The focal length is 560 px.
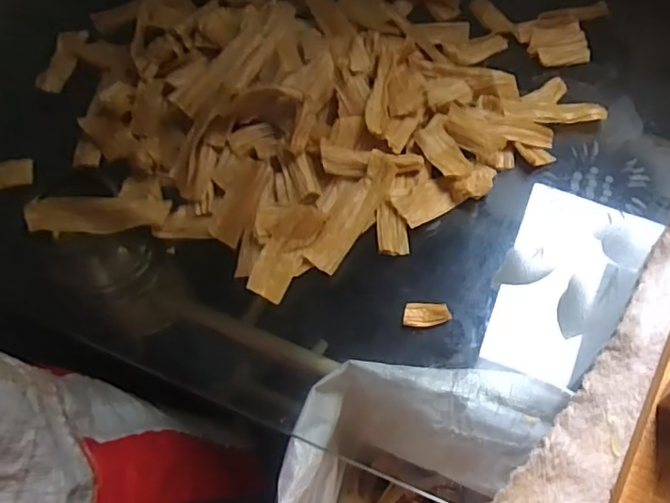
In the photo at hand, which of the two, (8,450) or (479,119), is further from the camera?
(479,119)

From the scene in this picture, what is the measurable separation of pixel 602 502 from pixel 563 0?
441mm

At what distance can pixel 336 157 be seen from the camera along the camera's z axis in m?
0.403

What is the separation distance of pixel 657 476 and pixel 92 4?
65.9cm

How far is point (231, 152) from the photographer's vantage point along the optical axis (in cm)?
42.0

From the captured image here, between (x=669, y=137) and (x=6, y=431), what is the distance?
18.66 inches

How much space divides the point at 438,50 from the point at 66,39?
0.301 metres

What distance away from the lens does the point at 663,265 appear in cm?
34.5

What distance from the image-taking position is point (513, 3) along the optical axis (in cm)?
54.1

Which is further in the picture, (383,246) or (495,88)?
(495,88)

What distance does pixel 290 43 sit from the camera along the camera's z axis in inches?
17.83

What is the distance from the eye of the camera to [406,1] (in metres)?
0.507

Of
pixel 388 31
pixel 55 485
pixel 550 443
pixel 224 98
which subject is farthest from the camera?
pixel 388 31

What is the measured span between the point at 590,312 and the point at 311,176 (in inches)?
8.31

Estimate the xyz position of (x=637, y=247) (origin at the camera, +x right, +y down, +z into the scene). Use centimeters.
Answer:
(21.1, -0.3, 35.9)

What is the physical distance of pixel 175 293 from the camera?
50.8 centimetres

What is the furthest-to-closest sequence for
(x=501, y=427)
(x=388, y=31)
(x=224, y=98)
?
1. (x=388, y=31)
2. (x=224, y=98)
3. (x=501, y=427)

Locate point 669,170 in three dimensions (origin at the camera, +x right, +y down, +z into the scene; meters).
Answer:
(0.252, -0.061, 0.390)

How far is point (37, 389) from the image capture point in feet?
1.173

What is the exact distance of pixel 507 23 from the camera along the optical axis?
479 mm

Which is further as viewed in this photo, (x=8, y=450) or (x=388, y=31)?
(x=388, y=31)

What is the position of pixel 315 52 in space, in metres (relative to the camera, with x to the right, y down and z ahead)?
(-0.009, -0.146, 0.445)

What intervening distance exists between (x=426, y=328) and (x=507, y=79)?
21.8 centimetres
